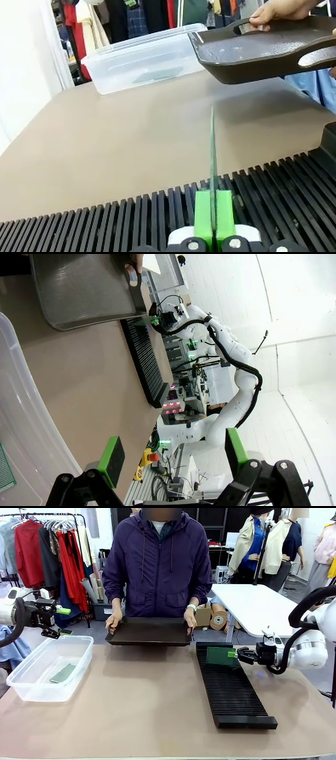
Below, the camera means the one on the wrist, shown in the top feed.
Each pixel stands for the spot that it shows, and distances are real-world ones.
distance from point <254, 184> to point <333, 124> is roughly 3.9 inches
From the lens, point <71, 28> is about 77.9 inches away.
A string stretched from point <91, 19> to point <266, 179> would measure 71.6 inches.
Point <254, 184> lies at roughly 10.8 inches from the camera.
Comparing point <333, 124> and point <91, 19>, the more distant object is point <91, 19>.
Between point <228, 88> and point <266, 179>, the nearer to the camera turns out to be point <266, 179>.
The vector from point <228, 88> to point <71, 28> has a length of 67.3 inches.
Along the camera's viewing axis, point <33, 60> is 71.4 inches out.
